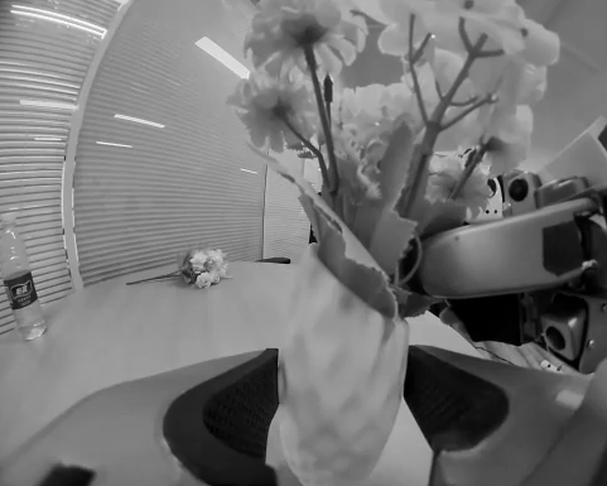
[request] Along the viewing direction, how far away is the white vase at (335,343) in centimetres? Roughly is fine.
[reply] 7
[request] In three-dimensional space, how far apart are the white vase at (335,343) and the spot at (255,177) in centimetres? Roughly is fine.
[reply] 134
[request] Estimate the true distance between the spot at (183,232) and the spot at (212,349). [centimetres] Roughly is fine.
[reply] 77
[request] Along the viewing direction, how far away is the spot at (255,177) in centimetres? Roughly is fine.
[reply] 127
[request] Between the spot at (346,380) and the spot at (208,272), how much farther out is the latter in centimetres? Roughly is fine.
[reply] 49
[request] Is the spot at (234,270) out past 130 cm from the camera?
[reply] nope
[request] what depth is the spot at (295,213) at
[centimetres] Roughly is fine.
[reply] 179
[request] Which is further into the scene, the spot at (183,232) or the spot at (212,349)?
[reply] spot at (183,232)
